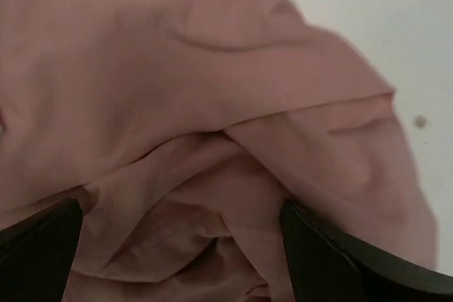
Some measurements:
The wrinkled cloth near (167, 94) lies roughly 1.8 inches from the fingertips.
